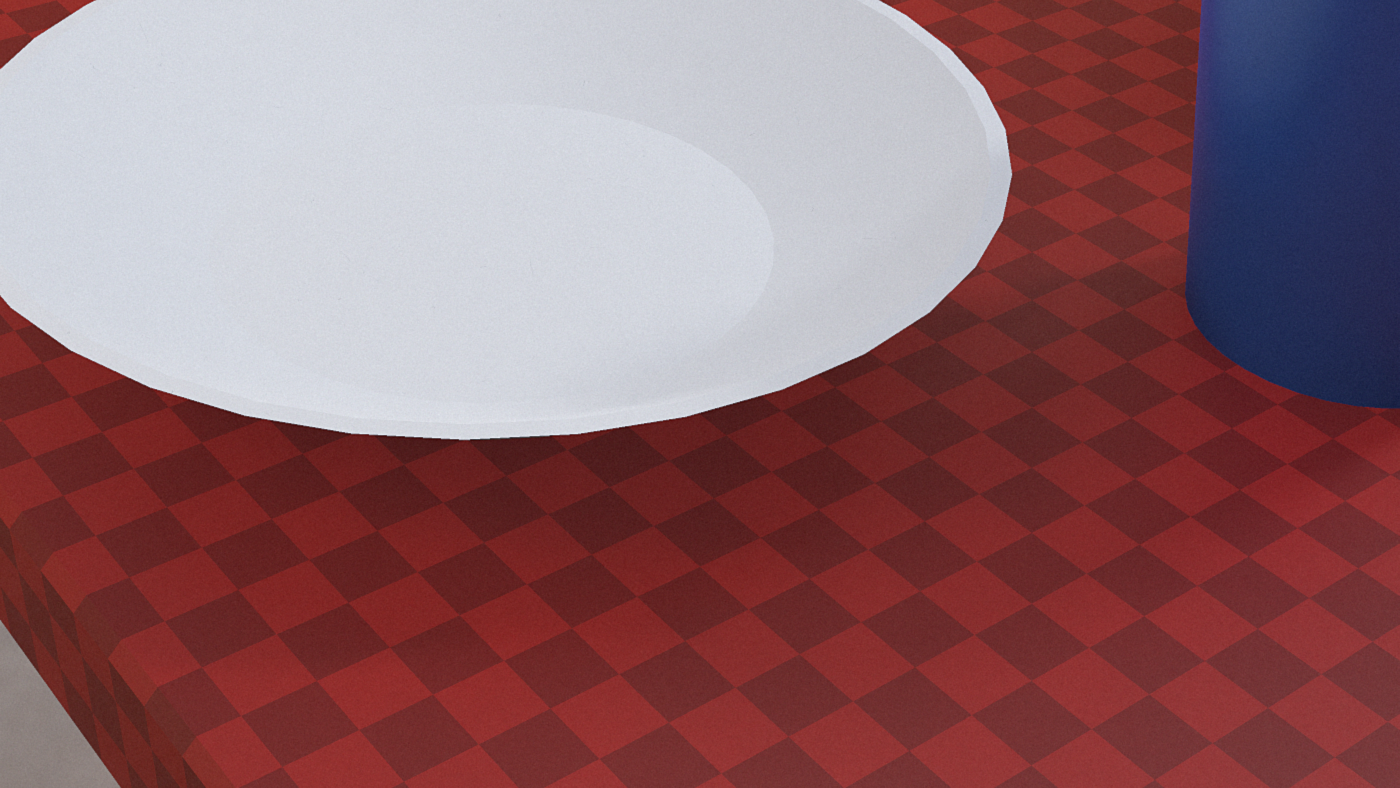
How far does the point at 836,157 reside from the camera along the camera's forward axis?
327mm

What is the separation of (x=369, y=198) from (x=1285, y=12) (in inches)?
5.58

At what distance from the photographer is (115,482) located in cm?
27.3

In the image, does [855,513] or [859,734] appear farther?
[855,513]

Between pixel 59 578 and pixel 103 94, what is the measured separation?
9.6 centimetres

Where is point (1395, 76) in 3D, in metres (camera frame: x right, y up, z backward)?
(0.087, 0.040, -0.260)

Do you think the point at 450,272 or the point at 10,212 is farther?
the point at 450,272

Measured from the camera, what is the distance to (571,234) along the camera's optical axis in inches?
12.55

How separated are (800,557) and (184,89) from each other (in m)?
0.14

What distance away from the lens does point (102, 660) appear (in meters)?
0.25

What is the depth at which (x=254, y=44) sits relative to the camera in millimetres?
345

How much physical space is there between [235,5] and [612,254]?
8.4 cm

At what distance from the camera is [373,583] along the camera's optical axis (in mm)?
258

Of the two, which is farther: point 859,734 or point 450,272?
point 450,272

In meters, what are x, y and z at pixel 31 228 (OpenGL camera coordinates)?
(-0.093, 0.023, -0.288)

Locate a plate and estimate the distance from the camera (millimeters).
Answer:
(488, 202), 326 millimeters

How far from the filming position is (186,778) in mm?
238

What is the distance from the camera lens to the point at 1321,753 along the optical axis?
24.0cm
